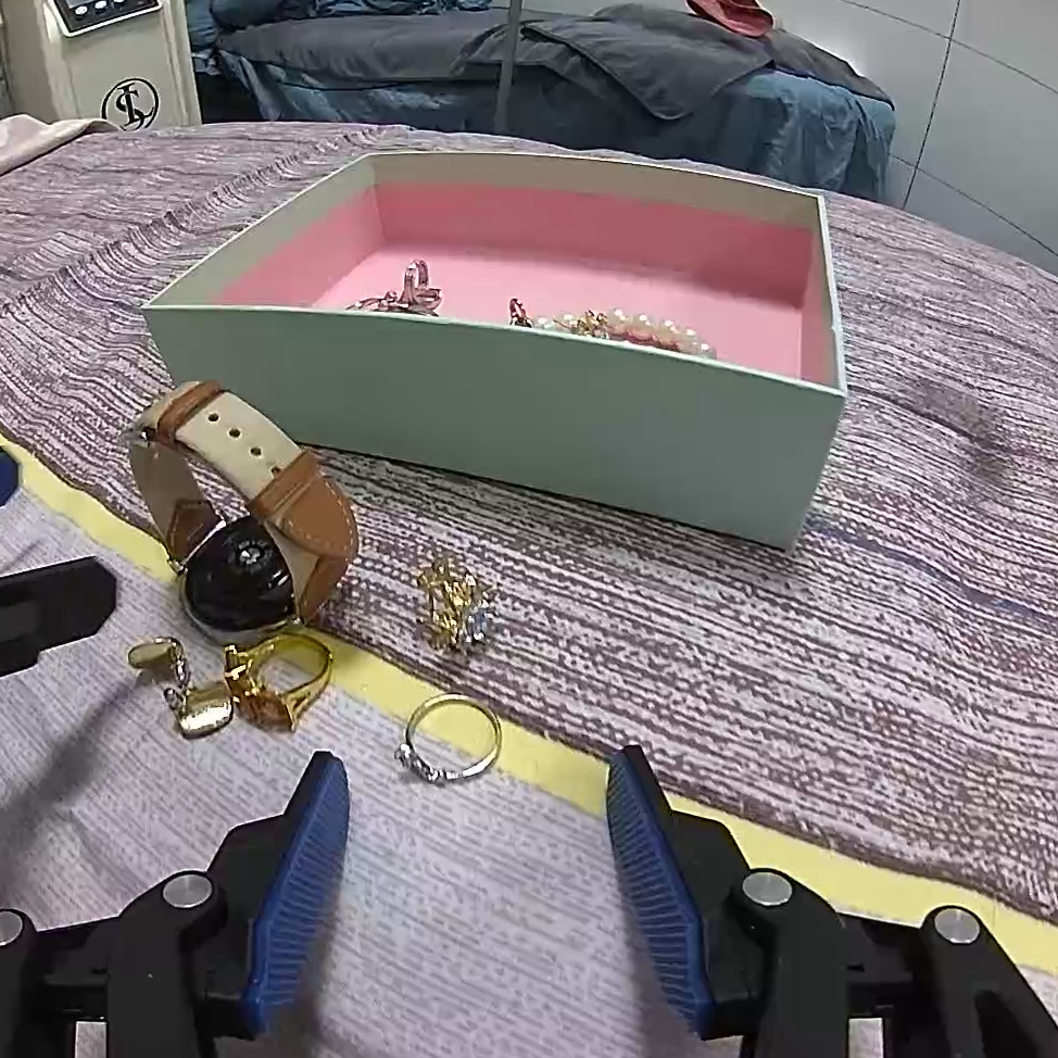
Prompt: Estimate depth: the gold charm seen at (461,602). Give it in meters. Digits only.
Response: 0.142

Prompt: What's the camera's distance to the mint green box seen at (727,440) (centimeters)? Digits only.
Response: 14.1

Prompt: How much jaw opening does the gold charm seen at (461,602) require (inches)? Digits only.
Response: 0.9

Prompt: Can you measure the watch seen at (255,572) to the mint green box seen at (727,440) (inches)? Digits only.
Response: 4.6

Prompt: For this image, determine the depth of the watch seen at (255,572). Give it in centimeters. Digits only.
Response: 15.7

